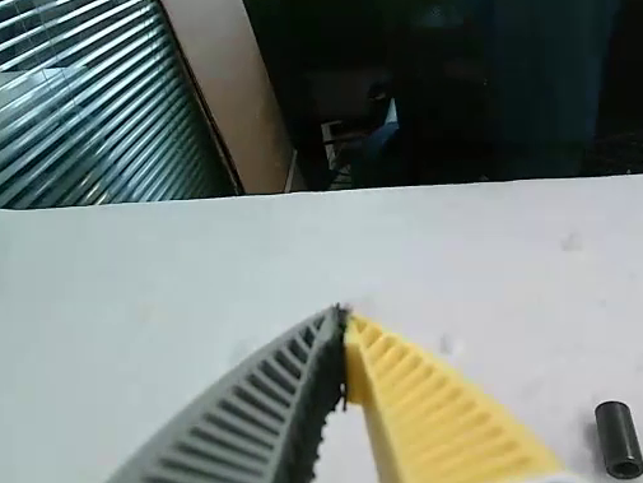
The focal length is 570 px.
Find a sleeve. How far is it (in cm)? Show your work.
Position in the image: (620, 439)
Opposite edges: (598, 446), (636, 435)
Apparent span = √((636 - 598)² + (446 - 435)²) = 40 px
Physical span ≈ 1.9 cm
Depth = focal length × physical span / apparent span = 570 × 1.9 / 40 = 27.1 cm
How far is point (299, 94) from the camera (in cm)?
163.3
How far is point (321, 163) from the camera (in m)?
1.715
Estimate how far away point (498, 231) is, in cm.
47.0
